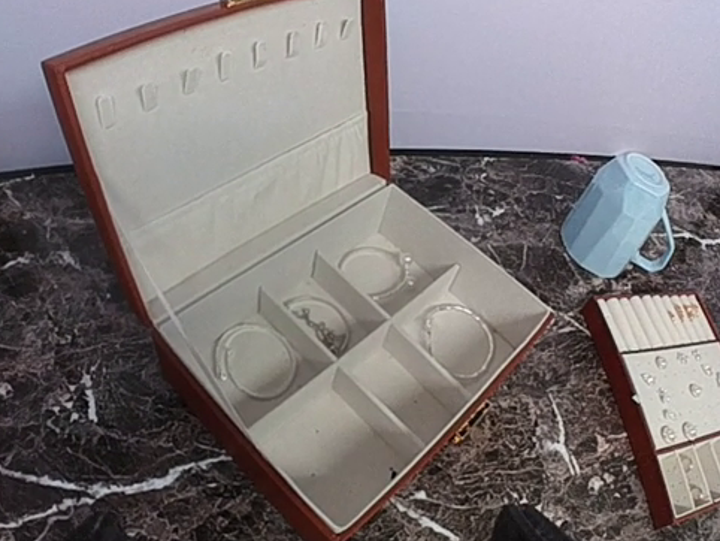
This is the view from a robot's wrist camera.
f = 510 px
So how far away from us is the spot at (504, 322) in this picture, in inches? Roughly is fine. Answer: about 16 inches
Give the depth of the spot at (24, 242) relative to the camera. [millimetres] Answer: about 388 millimetres
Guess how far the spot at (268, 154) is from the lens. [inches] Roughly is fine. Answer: about 13 inches
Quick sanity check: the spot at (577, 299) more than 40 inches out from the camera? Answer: no
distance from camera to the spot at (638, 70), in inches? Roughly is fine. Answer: about 22 inches
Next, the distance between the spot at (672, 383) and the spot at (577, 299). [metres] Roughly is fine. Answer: about 0.12 metres
